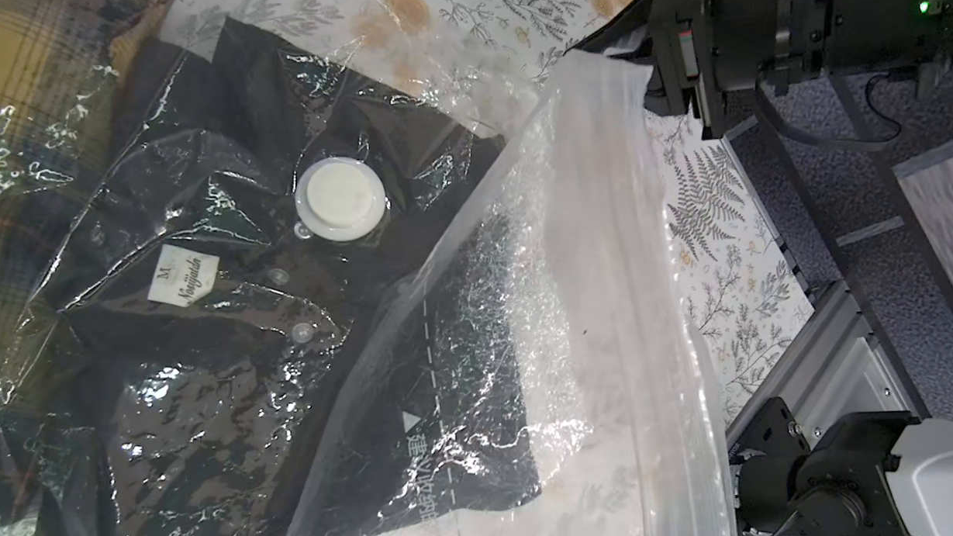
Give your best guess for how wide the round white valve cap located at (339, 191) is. 56 millimetres wide.
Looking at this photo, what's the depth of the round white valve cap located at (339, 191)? The depth is 336 millimetres.
